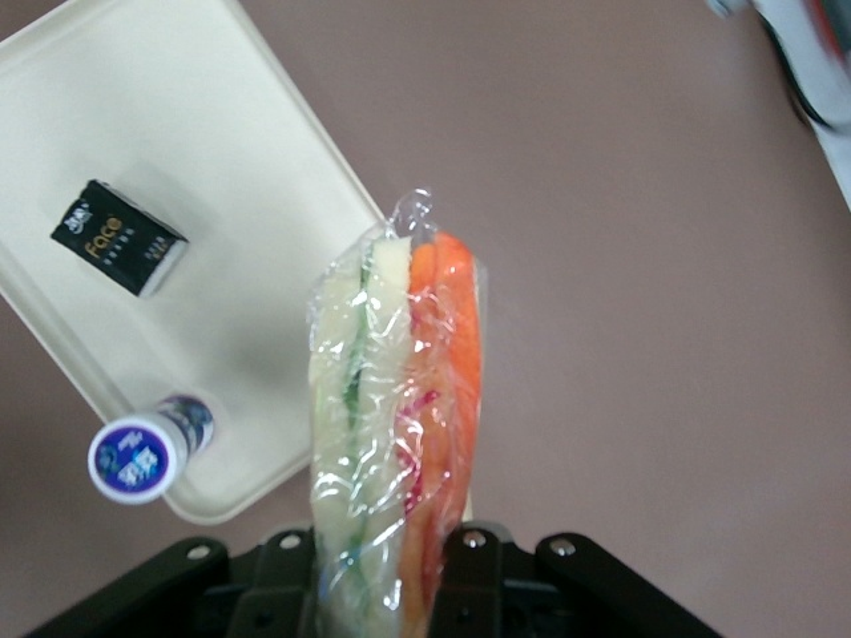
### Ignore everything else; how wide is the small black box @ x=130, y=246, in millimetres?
roughly 51 millimetres

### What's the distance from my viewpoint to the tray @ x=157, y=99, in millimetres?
About 390 millimetres from the camera.

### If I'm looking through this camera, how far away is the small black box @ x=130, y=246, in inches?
I'd estimate 14.4 inches.

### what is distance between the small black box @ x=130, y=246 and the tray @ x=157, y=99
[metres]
Roughly 0.120 metres.

